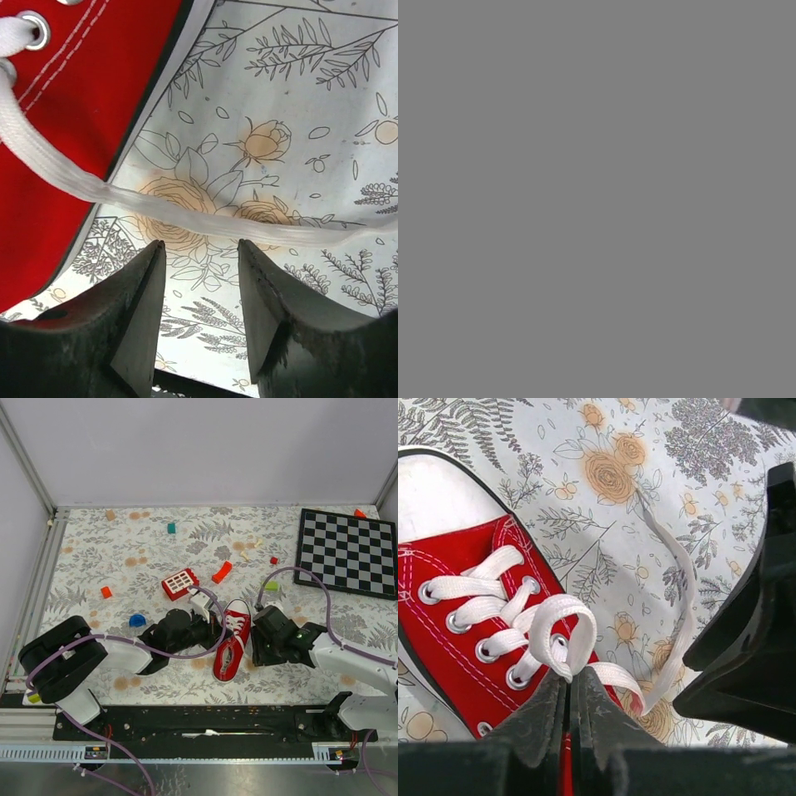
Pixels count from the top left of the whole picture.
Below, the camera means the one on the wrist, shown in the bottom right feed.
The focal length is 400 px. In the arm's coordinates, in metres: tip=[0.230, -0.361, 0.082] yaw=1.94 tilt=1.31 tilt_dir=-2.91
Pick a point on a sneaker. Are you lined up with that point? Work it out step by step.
Sneaker: at (453, 653)
Going straight down, the gripper lands at: (512, 708)
Error right in the picture ~ -0.041 m
Error up in the picture ~ 0.007 m
Picture right, in the arm's axes = (cos(yaw), sin(yaw)) = (cos(1.94), sin(1.94)) = (-0.361, 0.933)
Picture up, in the arm's axes = (-sin(yaw), cos(yaw)) = (-0.933, -0.361)
Move = error right * picture right + error up * picture up = -0.041 * (-0.361, 0.933) + 0.007 * (-0.933, -0.361) = (0.008, -0.041) m
Goal = tip + move = (0.230, -0.361) + (0.008, -0.041) = (0.238, -0.402) m
Length of the move = sqrt(0.008**2 + (-0.041)**2) = 0.042 m
Lined up (within 0.02 m)? 0.042 >= 0.02, so no
